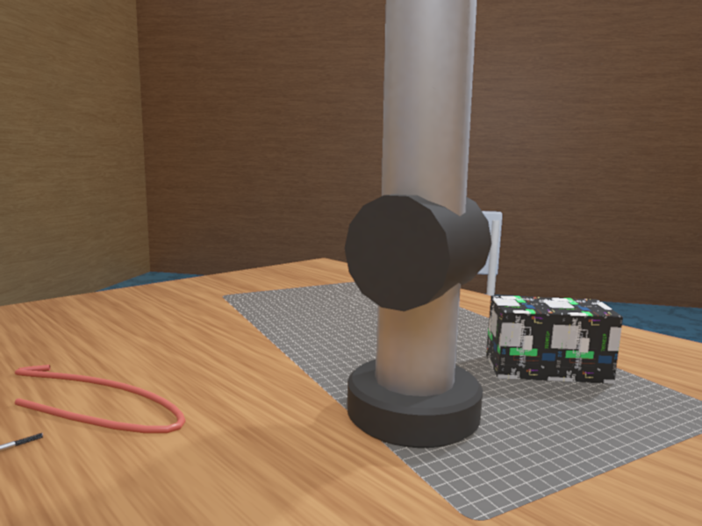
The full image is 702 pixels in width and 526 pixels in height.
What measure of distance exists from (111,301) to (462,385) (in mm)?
600

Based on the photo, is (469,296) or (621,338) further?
(469,296)

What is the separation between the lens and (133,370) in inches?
22.01

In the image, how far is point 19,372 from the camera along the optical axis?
0.536 m

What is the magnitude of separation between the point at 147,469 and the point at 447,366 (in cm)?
24.5

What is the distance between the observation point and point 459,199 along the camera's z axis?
41.3cm

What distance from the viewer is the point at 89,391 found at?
507 millimetres

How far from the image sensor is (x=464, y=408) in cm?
42.2

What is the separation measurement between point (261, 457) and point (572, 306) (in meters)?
0.367

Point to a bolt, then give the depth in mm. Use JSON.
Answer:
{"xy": [20, 442], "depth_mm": 407}

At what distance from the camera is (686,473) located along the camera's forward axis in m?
0.394

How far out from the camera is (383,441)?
42.6 centimetres

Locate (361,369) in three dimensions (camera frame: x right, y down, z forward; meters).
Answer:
(0.010, 0.099, 0.486)

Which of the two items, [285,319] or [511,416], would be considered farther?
[285,319]

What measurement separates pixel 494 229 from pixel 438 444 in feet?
5.373

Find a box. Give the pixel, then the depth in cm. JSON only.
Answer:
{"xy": [553, 339], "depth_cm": 54.6}

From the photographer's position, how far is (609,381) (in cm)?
55.1

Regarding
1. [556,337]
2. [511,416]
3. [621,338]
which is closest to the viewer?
[511,416]

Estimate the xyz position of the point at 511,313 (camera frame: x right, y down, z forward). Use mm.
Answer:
(167, 53, 543)
